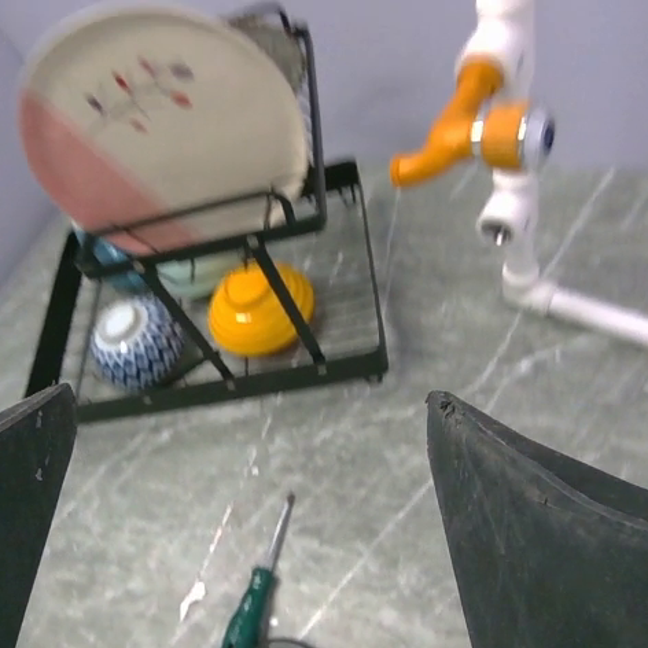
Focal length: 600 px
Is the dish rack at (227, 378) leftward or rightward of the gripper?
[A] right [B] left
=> B
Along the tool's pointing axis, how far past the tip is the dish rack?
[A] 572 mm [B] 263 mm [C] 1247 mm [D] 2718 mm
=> B
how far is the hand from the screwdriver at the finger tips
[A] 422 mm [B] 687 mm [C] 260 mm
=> A
